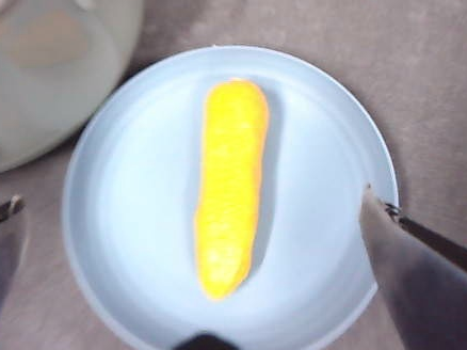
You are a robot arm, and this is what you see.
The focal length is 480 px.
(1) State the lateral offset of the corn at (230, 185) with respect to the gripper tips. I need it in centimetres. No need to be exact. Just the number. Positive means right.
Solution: +2
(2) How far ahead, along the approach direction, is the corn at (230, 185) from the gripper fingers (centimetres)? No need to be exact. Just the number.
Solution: 13
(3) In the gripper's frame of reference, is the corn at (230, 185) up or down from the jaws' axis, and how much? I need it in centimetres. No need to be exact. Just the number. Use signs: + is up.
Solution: -6
